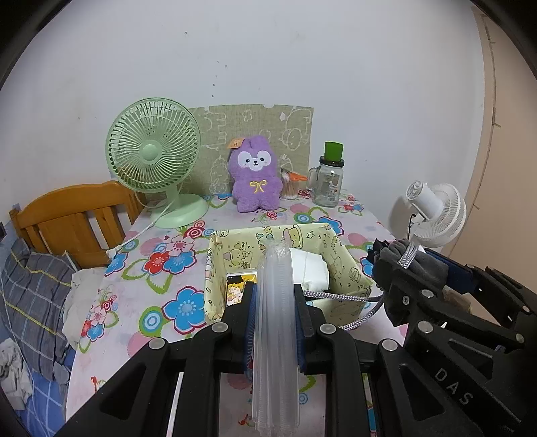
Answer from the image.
the purple plush toy distance to camera ... 20.5 in
the floral tablecloth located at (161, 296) distance to camera ... 12.4 in
the printed packet distance to camera ... 12.1 in
the cotton-swab holder distance to camera ... 23.4 in
the yellow cartoon-print box distance to camera ... 10.4 in
the green desk fan distance to camera ... 13.1 in
depth reading for the green cap ... 19.8 in
